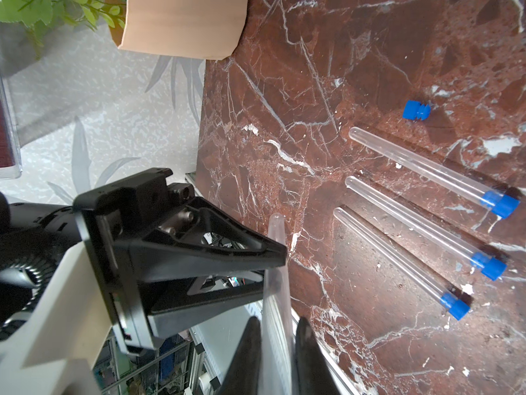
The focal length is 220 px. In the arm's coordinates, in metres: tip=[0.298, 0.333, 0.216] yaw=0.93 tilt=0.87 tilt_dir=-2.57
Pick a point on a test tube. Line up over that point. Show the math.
Test tube: pixel (479, 194)
Where the gripper would land: (279, 325)
Offset right in the image ≈ 0.038 m
Offset up in the image ≈ 0.038 m
Image right, in the arm's axes = (cos(yaw), sin(yaw)) = (cos(0.93), sin(0.93)) = (0.598, 0.802)
Image up, in the arm's axes = (-sin(yaw), cos(yaw)) = (-0.802, 0.598)
Move = offset right * image right + offset up * image up = 0.038 * (0.598, 0.802) + 0.038 * (-0.802, 0.598) = (-0.008, 0.053) m
New position = tip + move = (0.298, 0.333) + (-0.008, 0.053) = (0.290, 0.386) m
Length of the move = sqrt((-0.008)^2 + 0.053^2) = 0.054 m
Lined up already (within 0.02 m)? 0.054 >= 0.02, so no
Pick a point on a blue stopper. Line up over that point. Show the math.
Blue stopper: pixel (416, 110)
Where the gripper would land: (279, 325)
Offset right in the image ≈ -0.016 m, after correcting for the viewing angle (in raw pixels, the point is right of the landing spot)
Offset up in the image ≈ 0.107 m
Image right, in the arm's axes = (cos(yaw), sin(yaw)) = (cos(0.93), sin(0.93)) = (0.598, 0.802)
Image up, in the arm's axes = (-sin(yaw), cos(yaw)) = (-0.802, 0.598)
Move = offset right * image right + offset up * image up = -0.016 * (0.598, 0.802) + 0.107 * (-0.802, 0.598) = (-0.095, 0.051) m
New position = tip + move = (0.298, 0.333) + (-0.095, 0.051) = (0.203, 0.384) m
Length of the move = sqrt((-0.095)^2 + 0.051^2) = 0.108 m
Lined up already (within 0.02 m)? 0.108 >= 0.02, so no
